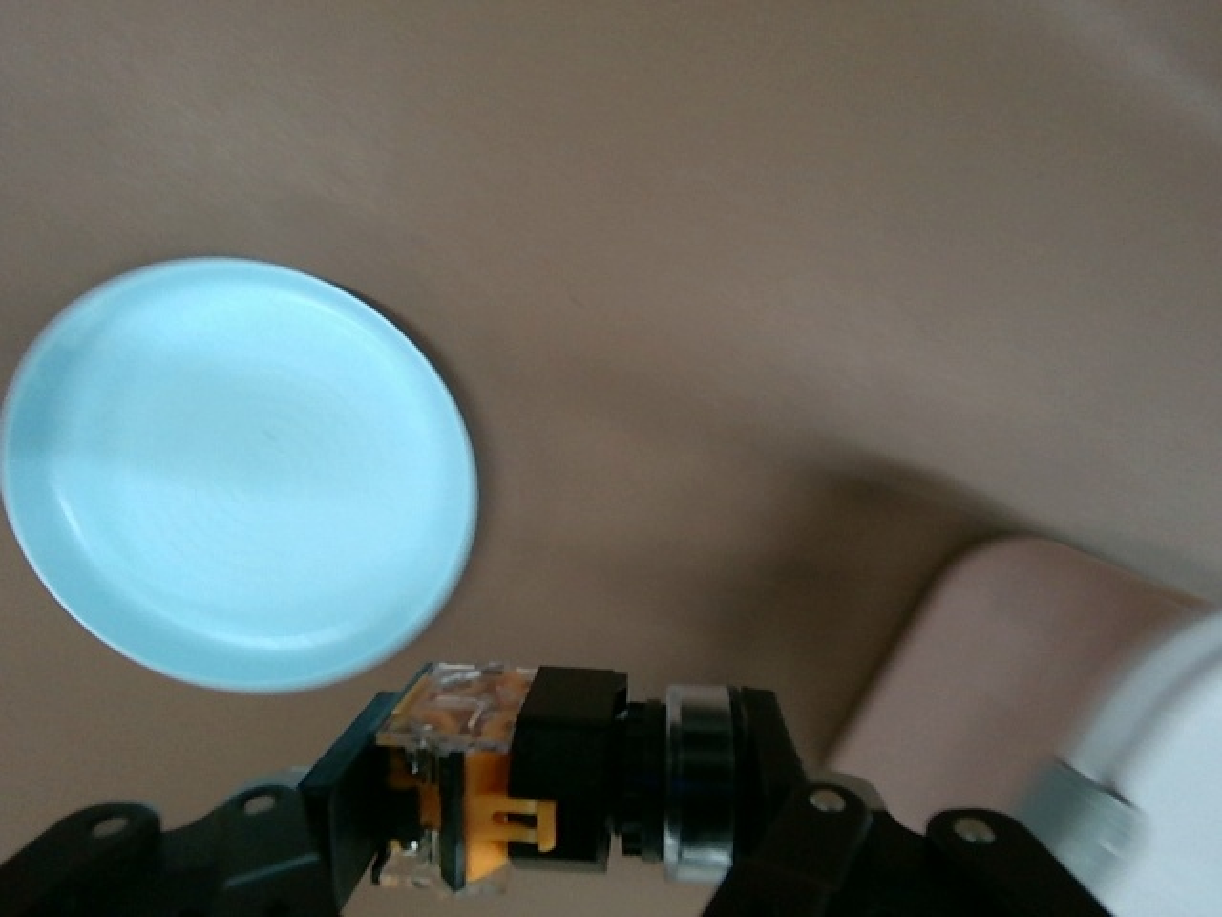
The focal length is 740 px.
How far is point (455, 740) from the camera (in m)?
0.126
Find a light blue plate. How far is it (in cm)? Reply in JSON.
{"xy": [239, 463], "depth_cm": 31.8}
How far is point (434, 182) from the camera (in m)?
0.305
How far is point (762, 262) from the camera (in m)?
0.332
